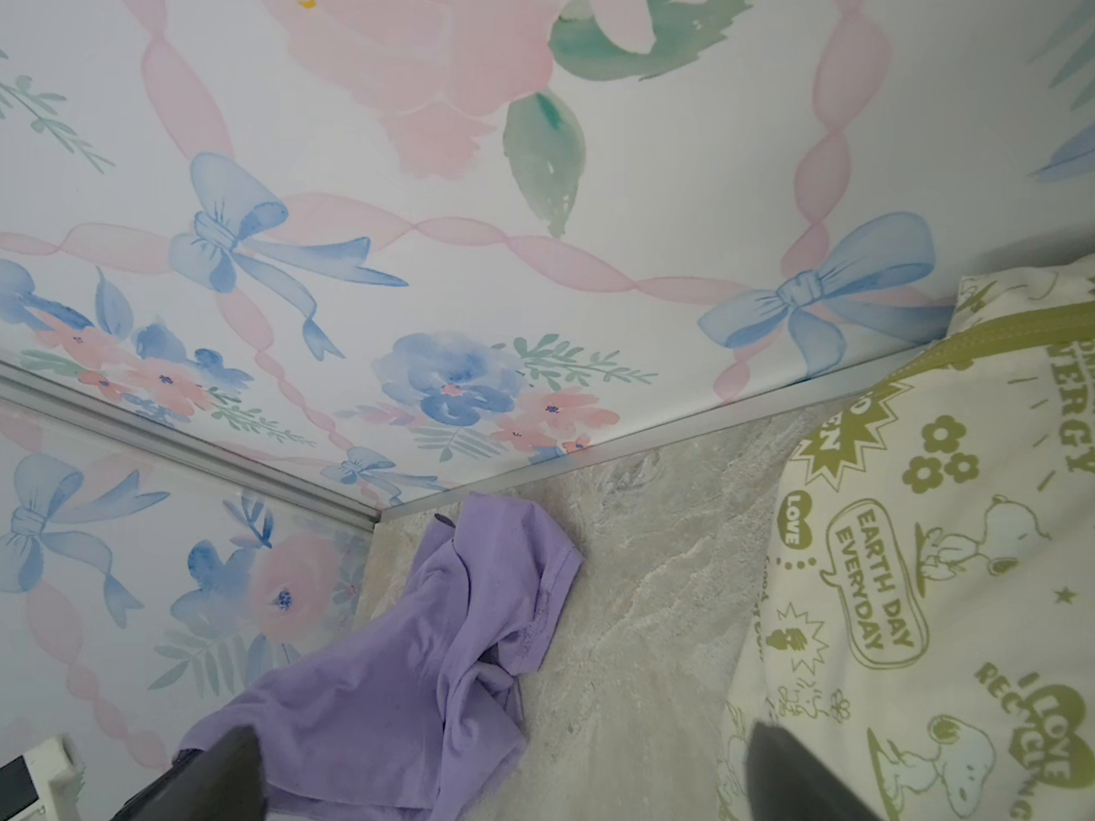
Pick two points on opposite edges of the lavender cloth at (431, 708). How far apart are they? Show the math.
Physical size ≈ 17.4 cm
Edge pixels: (363, 628), (495, 783)
Size in pixels = √((495 − 363)² + (783 − 628)²) = 204 px
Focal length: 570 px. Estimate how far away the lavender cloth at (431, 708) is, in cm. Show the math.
Distance = focal length × physical size / size in pixels = 570 × 17.4 / 204 = 48.6 cm
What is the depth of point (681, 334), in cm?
43.3
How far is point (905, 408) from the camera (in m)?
0.283
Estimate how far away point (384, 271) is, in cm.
42.4
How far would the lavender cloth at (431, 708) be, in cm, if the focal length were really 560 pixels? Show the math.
Distance = focal length × physical size / size in pixels = 560 × 17.4 / 204 = 47.8 cm
